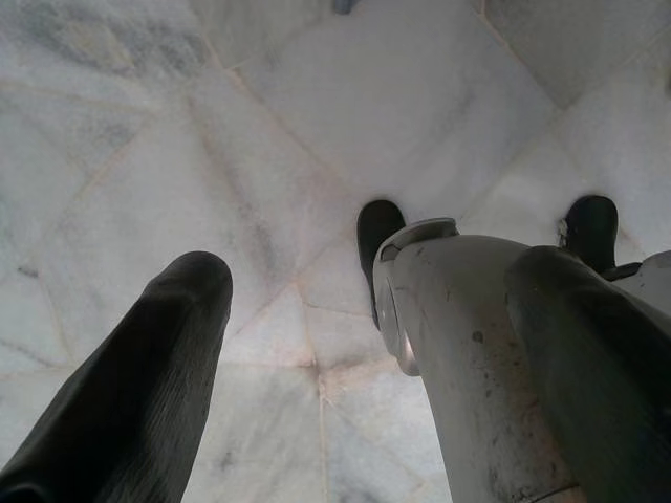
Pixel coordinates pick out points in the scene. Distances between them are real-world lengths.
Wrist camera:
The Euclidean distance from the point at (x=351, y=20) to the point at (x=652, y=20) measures 39 centimeters.
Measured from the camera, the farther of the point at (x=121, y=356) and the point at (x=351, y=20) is the point at (x=351, y=20).
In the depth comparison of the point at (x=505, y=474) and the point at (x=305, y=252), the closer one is the point at (x=505, y=474).
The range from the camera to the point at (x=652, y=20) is 56 centimeters.
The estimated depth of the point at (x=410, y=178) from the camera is 58 centimeters.
